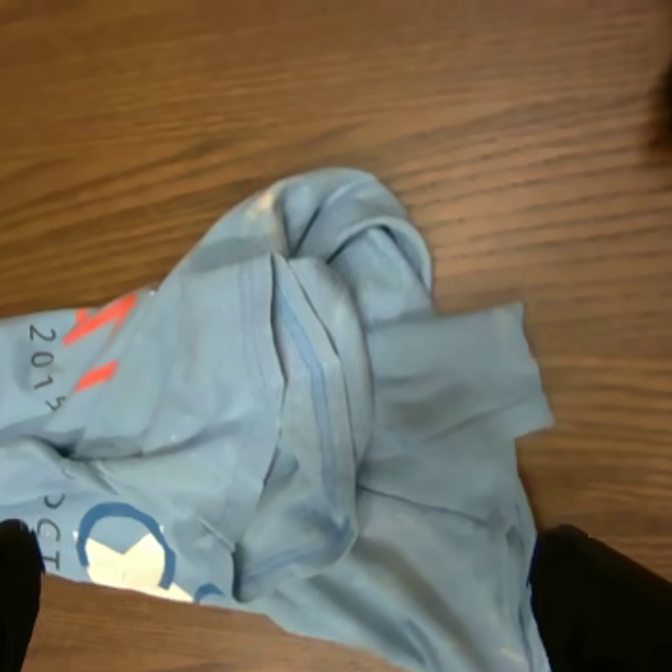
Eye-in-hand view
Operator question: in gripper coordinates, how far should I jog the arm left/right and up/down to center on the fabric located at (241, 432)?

Left: 2.1 cm / down: 8.8 cm

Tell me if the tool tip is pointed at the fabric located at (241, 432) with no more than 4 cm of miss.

No

